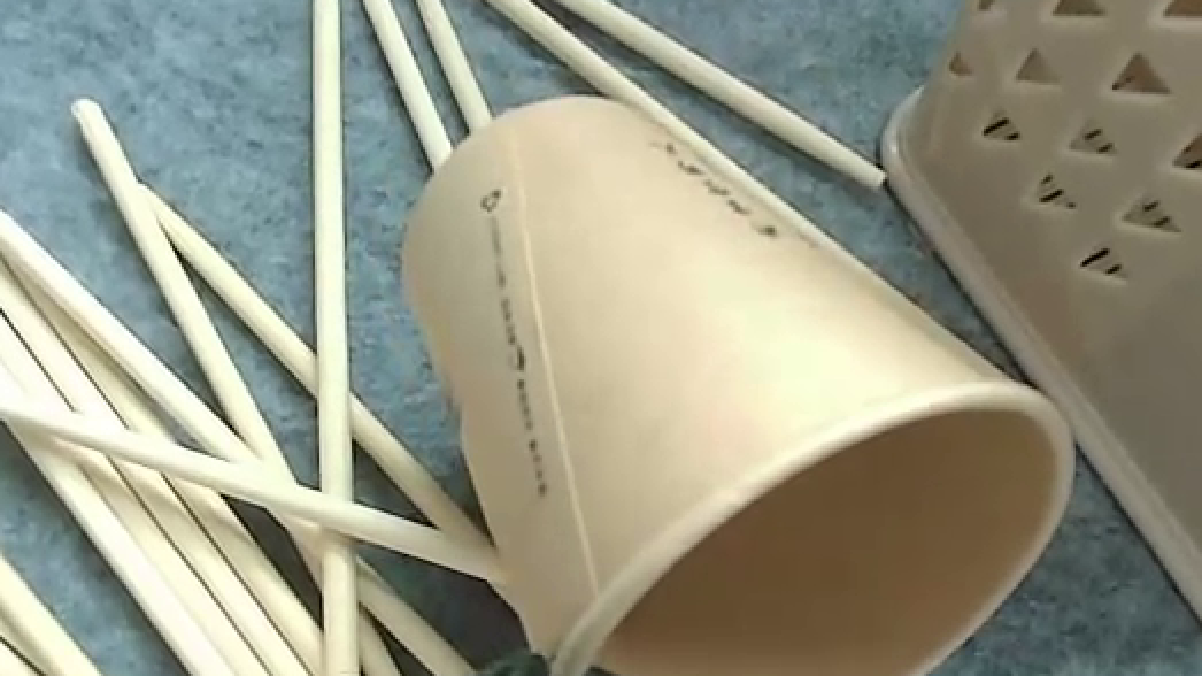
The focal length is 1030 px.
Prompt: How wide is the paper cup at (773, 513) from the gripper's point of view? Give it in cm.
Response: Just about 5.7 cm.

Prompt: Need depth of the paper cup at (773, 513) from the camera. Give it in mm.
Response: It's about 165 mm away.

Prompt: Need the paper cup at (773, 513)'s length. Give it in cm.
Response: Somewhere around 10.0 cm.

